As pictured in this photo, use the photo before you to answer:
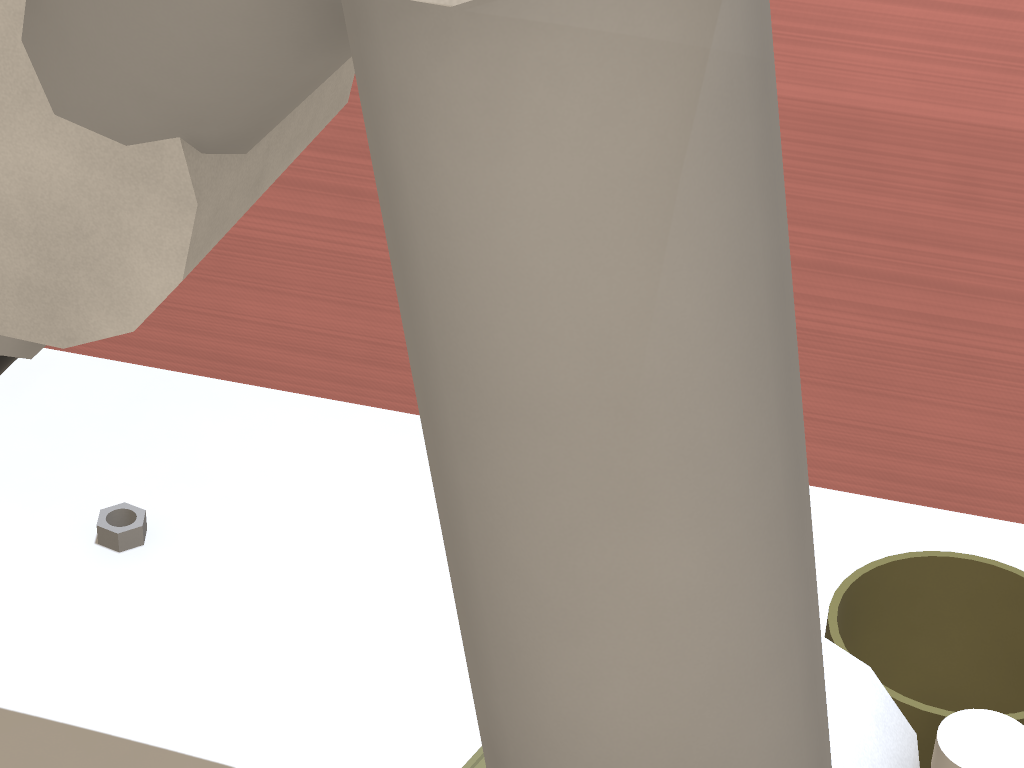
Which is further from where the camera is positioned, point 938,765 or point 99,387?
point 99,387

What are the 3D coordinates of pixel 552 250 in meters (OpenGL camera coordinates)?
(0.007, 0.024, -0.370)

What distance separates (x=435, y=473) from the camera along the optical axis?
0.424 m

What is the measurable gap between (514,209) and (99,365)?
64.9 cm

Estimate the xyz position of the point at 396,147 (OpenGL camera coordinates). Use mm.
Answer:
(-21, 43, -376)

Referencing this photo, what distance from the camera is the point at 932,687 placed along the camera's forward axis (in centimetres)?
75.1

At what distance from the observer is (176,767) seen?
0.756 m

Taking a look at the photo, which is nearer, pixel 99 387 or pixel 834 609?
pixel 834 609

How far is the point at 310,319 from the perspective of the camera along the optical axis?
1.119 meters

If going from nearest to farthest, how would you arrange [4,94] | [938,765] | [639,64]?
1. [639,64]
2. [4,94]
3. [938,765]

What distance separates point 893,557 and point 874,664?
1.85 inches

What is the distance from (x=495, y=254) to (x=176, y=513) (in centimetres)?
54.0

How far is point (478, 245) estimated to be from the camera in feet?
1.226

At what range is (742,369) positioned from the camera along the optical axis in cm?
39.3

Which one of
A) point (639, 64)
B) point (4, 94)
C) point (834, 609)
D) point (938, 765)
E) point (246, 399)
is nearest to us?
point (639, 64)

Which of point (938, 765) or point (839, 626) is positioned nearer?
point (938, 765)

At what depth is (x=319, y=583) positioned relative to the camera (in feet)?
2.788

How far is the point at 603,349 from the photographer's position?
37.8cm

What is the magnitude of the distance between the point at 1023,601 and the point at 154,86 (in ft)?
1.274

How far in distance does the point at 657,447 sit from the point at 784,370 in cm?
3.5

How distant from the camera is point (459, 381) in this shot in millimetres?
395

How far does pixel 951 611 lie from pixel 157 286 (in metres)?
0.345

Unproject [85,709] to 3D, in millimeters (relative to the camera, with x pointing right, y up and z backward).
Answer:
(-163, -124, -781)
